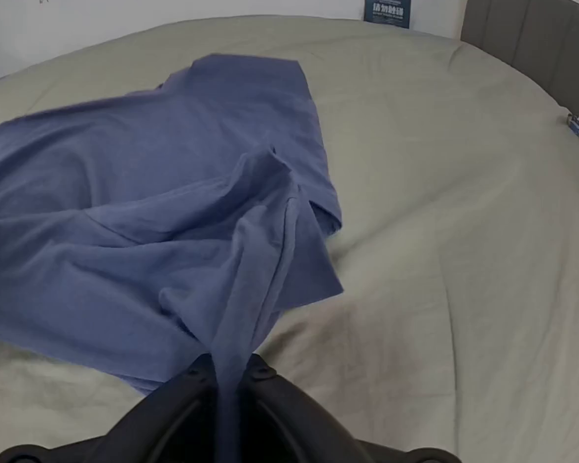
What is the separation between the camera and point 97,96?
34.5 centimetres

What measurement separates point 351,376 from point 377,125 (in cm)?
25.3

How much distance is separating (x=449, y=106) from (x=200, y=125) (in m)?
0.337

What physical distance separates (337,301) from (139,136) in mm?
244

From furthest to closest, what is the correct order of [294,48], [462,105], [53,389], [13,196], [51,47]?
[51,47] > [294,48] > [462,105] > [13,196] > [53,389]

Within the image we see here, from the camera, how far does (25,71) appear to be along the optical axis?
61.1 centimetres

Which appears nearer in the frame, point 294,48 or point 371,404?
point 371,404

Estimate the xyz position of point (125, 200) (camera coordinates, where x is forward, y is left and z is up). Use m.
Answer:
(0.205, 0.135, 0.027)

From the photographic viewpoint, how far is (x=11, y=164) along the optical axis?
0.223 m

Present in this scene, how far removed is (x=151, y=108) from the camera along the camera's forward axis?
27.5 cm

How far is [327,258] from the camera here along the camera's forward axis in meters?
0.174

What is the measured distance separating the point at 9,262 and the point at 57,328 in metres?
0.085

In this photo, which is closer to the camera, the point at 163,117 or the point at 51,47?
the point at 163,117

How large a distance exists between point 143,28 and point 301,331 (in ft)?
3.701

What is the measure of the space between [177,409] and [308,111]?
284 mm

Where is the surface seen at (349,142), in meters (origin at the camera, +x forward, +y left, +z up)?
(0.272, -0.062, 0.088)

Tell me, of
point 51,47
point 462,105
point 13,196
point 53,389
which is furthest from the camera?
point 51,47

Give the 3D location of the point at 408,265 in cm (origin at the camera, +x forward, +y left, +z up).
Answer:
(19.4, -8.7, -2.3)

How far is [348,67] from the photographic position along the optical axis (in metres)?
0.396

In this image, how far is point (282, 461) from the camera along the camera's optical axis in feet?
0.191

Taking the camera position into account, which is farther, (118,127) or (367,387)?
(118,127)

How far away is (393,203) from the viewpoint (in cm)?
22.8

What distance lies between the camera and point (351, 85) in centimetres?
35.4
